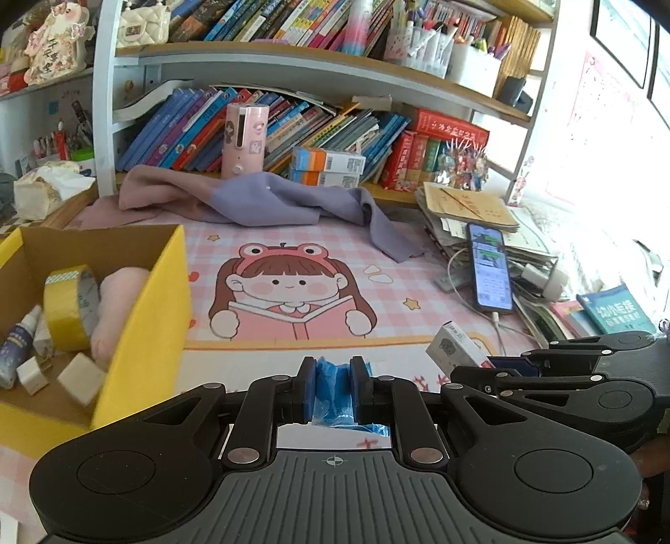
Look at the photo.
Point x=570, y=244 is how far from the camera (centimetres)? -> 90.1 cm
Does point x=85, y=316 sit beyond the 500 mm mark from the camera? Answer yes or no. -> no
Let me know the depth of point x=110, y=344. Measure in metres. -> 0.222 m
